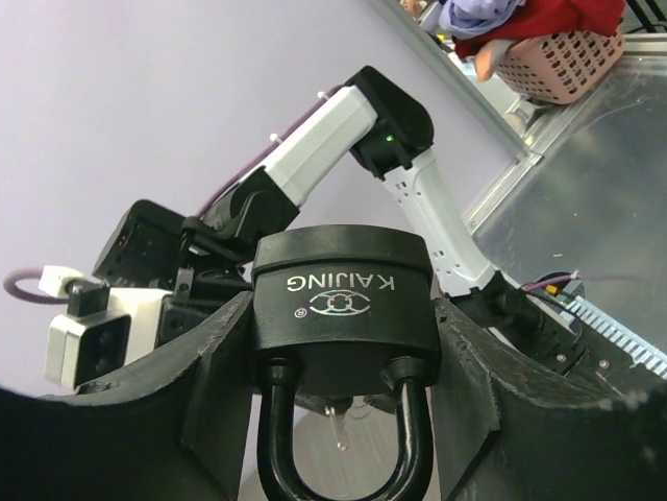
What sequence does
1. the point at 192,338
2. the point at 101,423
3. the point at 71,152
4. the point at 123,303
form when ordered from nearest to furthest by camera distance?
the point at 101,423
the point at 192,338
the point at 123,303
the point at 71,152

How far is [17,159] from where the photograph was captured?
0.707 metres

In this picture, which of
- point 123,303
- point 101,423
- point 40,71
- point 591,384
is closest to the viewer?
point 101,423

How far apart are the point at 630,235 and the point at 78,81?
844 millimetres

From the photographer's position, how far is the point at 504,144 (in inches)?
35.20

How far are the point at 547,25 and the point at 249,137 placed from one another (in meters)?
0.533

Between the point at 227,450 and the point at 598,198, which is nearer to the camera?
the point at 227,450

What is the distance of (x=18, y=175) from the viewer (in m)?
0.716

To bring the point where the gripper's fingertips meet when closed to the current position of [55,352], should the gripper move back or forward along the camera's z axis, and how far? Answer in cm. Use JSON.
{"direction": "forward", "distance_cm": 10.9}

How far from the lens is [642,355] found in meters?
0.533

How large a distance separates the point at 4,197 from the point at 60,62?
0.233m

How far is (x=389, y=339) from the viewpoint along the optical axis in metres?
0.115

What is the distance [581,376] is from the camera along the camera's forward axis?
57.6cm

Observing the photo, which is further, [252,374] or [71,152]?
[71,152]

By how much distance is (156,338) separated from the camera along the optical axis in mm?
278

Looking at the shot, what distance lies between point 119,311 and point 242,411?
0.195m

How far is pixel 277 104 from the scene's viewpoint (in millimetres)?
765

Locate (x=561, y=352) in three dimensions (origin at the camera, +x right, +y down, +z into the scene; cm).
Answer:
(31.3, 13.9, 60.5)

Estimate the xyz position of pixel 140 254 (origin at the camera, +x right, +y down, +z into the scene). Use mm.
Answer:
(-146, 3, 344)

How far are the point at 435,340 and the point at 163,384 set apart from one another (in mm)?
69

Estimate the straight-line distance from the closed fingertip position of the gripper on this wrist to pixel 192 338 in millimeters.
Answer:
57

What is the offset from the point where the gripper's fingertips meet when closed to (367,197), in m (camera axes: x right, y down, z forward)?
(0.064, -0.119, 0.715)

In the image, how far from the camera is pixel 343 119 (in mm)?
496

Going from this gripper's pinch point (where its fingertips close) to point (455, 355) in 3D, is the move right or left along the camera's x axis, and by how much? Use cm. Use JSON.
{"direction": "right", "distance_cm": 2.5}

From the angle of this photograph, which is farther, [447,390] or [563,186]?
[563,186]

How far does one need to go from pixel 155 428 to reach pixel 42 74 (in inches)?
30.76

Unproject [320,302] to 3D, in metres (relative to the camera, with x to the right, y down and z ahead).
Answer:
(-0.003, 0.014, 0.123)
